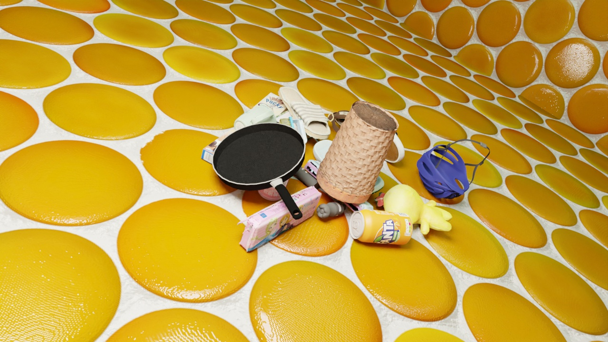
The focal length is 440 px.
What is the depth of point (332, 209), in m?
1.074
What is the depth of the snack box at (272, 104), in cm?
142.9
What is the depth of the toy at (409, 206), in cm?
117.4
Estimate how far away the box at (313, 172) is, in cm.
115.6
